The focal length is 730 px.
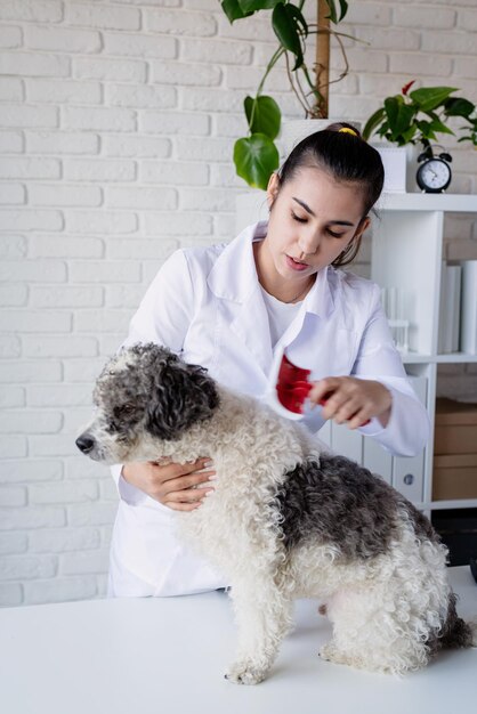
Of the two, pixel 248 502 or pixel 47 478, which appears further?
pixel 47 478

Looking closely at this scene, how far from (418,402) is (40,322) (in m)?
1.54

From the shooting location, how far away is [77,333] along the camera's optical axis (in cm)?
250

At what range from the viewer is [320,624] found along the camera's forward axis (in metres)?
1.24

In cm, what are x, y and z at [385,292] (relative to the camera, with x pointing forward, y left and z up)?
(238, -48, 21)

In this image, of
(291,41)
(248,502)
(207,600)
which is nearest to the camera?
(248,502)

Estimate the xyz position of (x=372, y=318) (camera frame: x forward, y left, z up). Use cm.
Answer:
(149, -27, 8)

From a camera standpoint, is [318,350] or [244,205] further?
[244,205]

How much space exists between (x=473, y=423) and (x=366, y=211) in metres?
1.28

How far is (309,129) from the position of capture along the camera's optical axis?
214 cm

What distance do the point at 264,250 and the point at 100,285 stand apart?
110 cm

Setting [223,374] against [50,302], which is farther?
[50,302]

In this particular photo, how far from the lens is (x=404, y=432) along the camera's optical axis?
1272mm

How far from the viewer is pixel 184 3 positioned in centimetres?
240

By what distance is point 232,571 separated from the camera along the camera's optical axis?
3.46 feet

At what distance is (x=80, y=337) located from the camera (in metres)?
2.50

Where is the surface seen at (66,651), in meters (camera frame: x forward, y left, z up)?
(1.11, 0.26, -0.45)

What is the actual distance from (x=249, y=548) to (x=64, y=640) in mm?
359

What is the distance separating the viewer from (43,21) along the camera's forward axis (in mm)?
2328

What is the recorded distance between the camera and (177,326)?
145 centimetres

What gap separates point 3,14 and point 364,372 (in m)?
1.71

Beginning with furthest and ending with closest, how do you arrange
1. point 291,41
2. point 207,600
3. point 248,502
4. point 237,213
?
point 237,213, point 291,41, point 207,600, point 248,502

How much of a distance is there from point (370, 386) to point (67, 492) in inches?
67.1
